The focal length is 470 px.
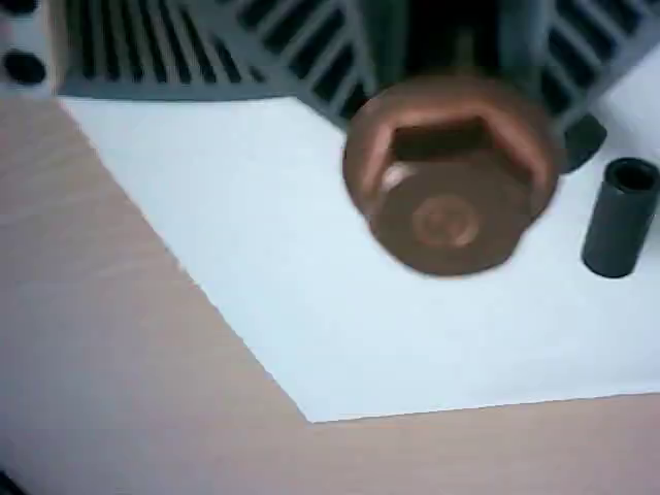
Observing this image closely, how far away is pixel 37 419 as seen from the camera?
20.1cm

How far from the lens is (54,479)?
193 millimetres

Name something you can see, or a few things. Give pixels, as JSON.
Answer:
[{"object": "loose black sleeve", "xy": [619, 218]}]
